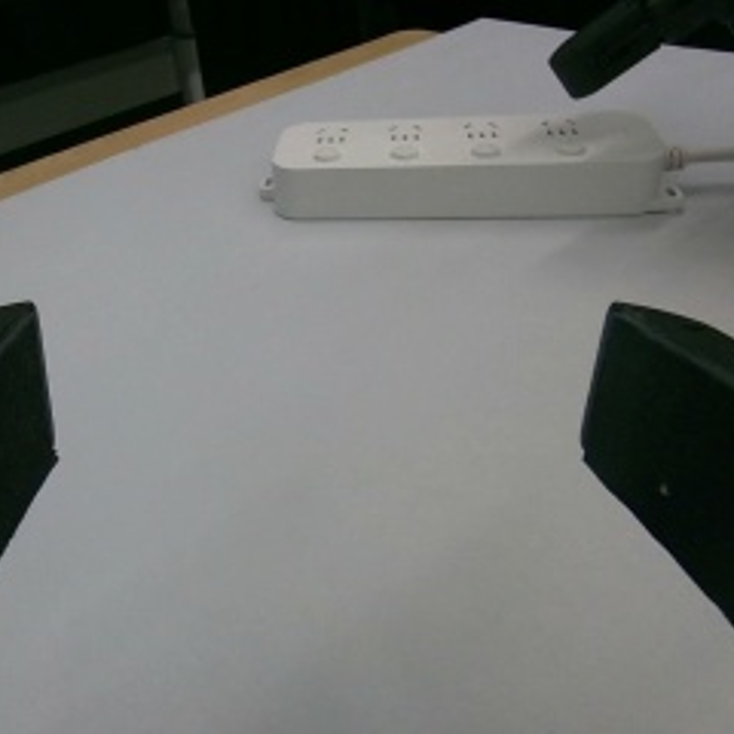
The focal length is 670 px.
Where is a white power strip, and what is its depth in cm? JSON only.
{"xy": [530, 163], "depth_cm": 33.6}
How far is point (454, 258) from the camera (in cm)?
33.3
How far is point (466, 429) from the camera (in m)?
0.24
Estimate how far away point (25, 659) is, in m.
0.19
